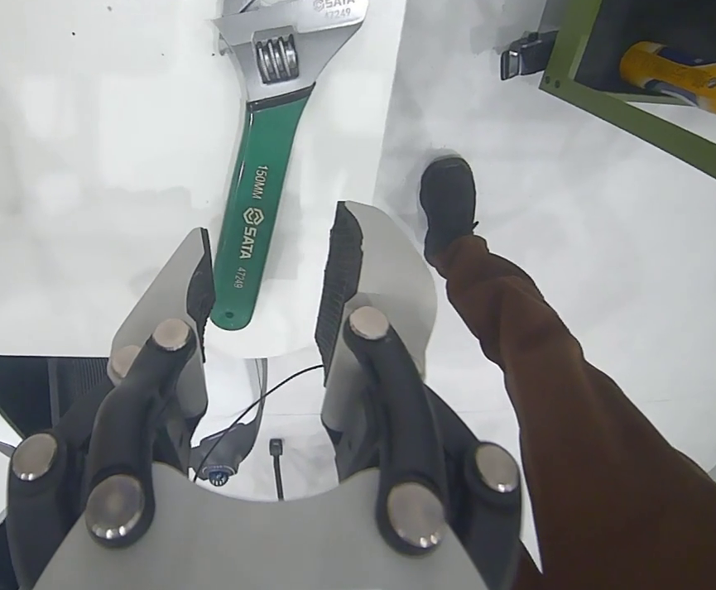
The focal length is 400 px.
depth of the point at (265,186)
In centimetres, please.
I'd say 13.6 cm.
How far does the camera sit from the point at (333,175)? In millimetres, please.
147 mm or so.
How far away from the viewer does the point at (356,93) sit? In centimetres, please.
Around 12.8 cm.
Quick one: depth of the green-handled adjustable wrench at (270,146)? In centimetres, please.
It's 12.6 cm away.
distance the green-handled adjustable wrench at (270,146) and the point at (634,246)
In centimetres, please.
Roughly 119.5 cm.
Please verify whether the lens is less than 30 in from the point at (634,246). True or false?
False.
